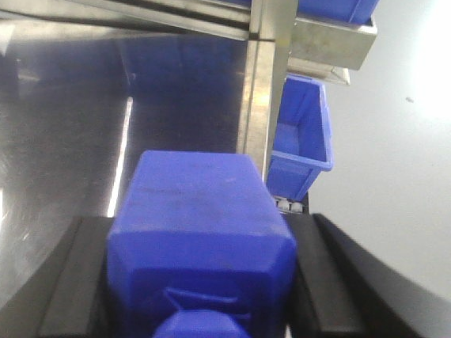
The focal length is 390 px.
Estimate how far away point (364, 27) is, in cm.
61.2
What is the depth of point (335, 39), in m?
0.616
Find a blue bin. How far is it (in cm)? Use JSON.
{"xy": [200, 239], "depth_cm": 8.0}
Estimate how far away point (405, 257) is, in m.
1.109
